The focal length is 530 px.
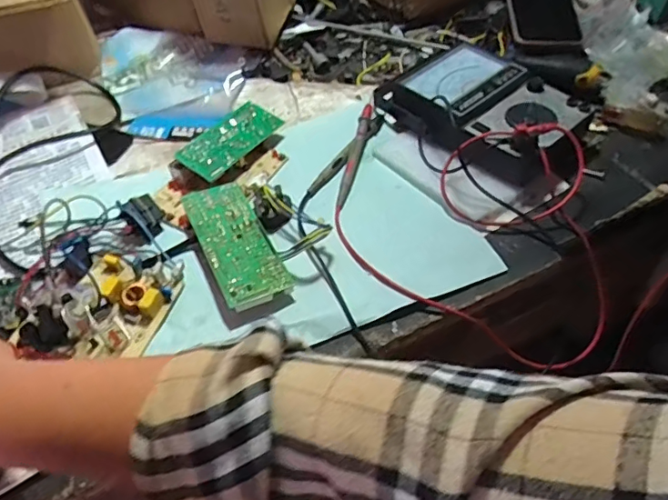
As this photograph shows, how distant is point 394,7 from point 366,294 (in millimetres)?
375

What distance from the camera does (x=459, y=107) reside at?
49.4 centimetres

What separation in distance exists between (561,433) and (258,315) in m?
0.266

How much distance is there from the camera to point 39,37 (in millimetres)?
591

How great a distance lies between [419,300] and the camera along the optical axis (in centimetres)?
41.8

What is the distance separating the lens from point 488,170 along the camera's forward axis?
49.2 cm

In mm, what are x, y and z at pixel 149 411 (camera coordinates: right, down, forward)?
(-86, 75, 248)

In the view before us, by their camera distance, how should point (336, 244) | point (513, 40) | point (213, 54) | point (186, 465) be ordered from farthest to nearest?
point (213, 54), point (513, 40), point (336, 244), point (186, 465)

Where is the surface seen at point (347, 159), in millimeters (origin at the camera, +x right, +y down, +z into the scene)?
(13, -86, 507)

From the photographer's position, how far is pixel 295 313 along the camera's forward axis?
422 millimetres

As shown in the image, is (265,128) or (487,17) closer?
(265,128)

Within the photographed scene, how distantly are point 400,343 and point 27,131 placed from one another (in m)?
0.459

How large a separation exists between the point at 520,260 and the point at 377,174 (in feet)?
0.513

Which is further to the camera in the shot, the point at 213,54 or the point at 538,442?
the point at 213,54

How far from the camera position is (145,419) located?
24.7 cm

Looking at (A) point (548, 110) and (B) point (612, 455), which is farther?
(A) point (548, 110)

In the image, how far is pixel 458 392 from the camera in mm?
225

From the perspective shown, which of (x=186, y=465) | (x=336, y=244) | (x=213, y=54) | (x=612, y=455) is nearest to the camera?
(x=612, y=455)

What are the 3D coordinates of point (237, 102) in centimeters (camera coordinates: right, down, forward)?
(-10.7, -16.3, 58.8)

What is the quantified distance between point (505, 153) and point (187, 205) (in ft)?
0.937

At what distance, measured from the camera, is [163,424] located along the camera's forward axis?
0.238m

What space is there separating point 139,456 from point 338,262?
237mm

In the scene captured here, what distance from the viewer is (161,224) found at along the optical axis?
1.621 feet
